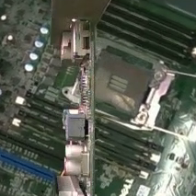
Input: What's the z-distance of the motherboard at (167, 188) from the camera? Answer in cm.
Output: 38.4 centimeters
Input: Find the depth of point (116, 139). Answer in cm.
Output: 38.2 centimeters
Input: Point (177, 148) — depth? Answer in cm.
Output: 38.8 centimeters
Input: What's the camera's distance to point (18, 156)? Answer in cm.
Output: 37.1 centimeters
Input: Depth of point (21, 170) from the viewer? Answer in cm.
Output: 37.0 centimeters
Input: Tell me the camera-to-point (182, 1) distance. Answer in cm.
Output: 37.6 centimeters
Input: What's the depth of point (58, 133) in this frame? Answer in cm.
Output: 37.6 centimeters
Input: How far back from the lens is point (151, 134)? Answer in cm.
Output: 38.5 centimeters
